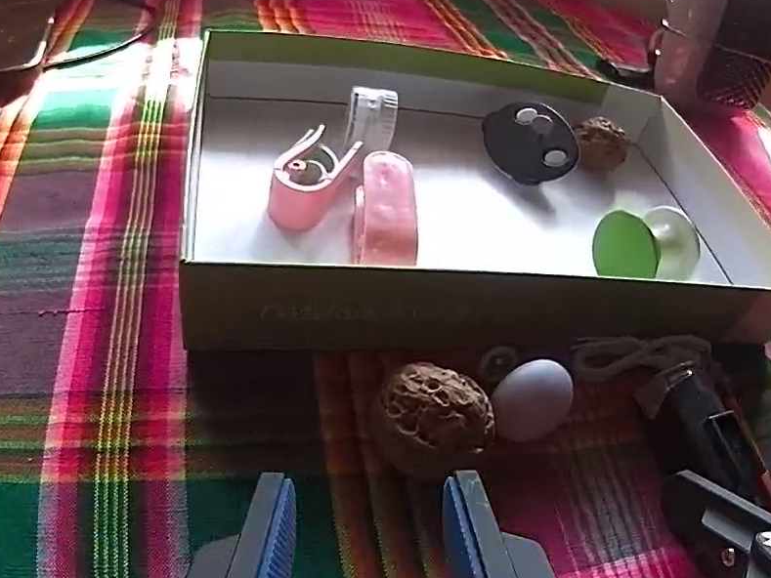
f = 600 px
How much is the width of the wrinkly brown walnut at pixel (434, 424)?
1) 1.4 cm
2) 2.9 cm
2

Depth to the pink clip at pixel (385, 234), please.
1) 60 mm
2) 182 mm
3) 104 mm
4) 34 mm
2

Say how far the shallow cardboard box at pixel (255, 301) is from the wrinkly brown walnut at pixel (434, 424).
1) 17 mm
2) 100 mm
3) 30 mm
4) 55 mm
4

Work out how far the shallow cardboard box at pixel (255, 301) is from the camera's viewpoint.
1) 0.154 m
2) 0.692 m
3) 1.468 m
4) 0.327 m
1

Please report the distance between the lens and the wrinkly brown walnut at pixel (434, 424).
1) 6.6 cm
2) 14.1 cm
2

